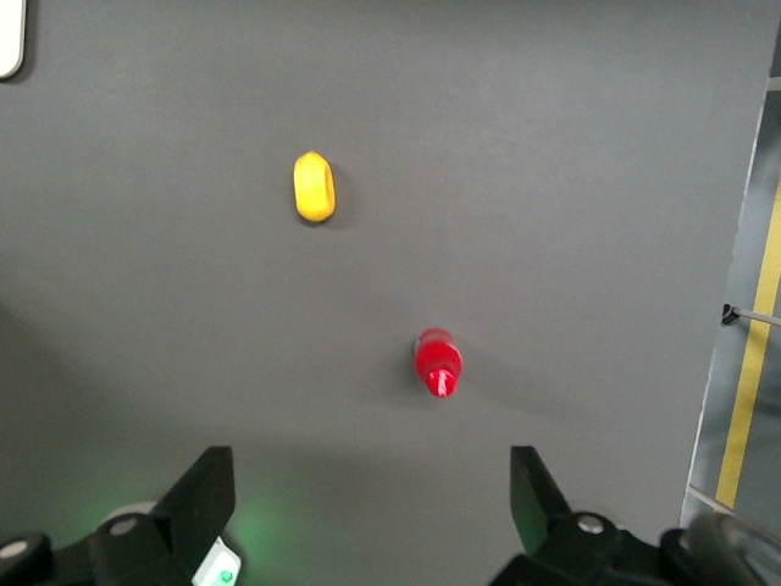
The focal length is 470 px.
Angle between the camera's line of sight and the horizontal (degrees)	86°
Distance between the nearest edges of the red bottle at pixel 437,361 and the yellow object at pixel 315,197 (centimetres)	18.0 cm
